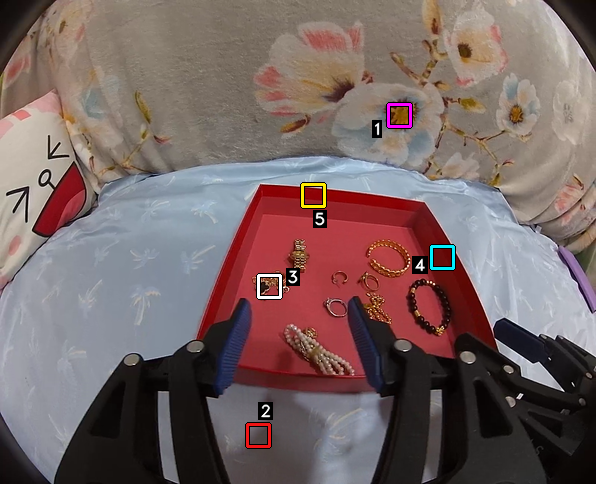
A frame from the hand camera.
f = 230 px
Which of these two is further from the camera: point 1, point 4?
point 1
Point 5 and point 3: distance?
14.5 cm
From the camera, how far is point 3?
23.0 cm
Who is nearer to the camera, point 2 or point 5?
point 2
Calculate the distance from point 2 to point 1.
48.8 cm
